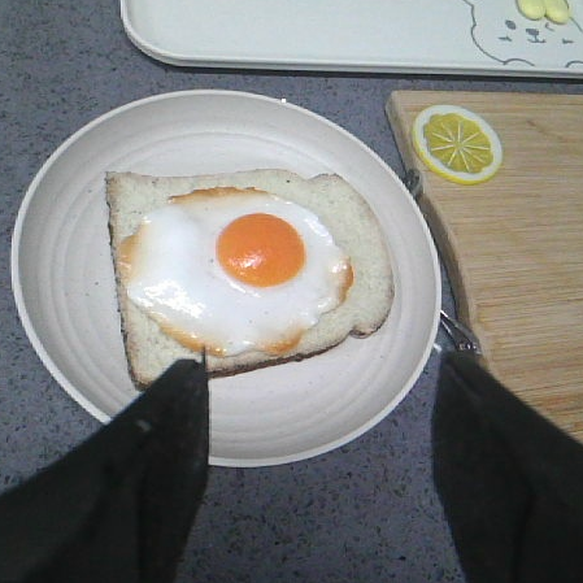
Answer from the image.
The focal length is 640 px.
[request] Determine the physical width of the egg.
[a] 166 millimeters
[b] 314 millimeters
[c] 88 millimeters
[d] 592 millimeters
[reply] c
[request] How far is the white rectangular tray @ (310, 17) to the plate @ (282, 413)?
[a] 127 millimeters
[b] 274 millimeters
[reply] b
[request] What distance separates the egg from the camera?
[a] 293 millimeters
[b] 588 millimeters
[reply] a
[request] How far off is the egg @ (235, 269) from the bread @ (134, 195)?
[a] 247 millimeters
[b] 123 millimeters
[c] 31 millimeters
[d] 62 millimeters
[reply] d
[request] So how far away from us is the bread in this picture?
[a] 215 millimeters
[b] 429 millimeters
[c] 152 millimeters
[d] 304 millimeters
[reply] d
